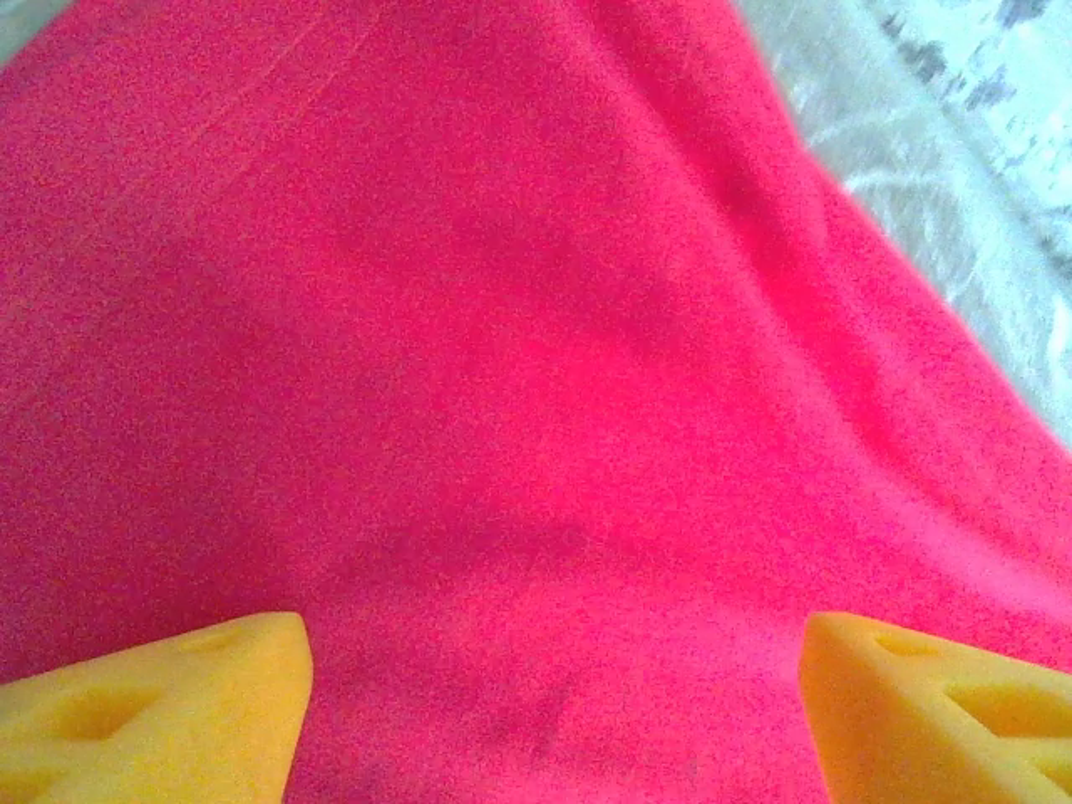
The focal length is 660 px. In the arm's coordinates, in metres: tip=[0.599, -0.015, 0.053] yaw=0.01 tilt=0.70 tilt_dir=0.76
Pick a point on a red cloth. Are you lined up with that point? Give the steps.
Red cloth: at (466, 334)
Where the gripper would land, going straight down: (477, 605)
Gap right in the image ≈ -0.003 m
Gap up in the image ≈ 0.047 m
Image right, in the arm's axes = (cos(yaw), sin(yaw)) = (cos(0.01), sin(0.01)) = (1.000, 0.010)
Image up, in the arm's axes = (-sin(yaw), cos(yaw)) = (-0.010, 1.000)
Move = gap right × image right + gap up × image up = -0.003 × (1.000, 0.010) + 0.047 × (-0.010, 1.000) = (-0.003, 0.047) m
Target = tip + move = (0.599, -0.015) + (-0.003, 0.047) = (0.596, 0.032) m
Distance to move = √((-0.003)² + 0.047²) = 0.047 m
Lined up (within 0.02 m)? 0.047 ≥ 0.02, so no
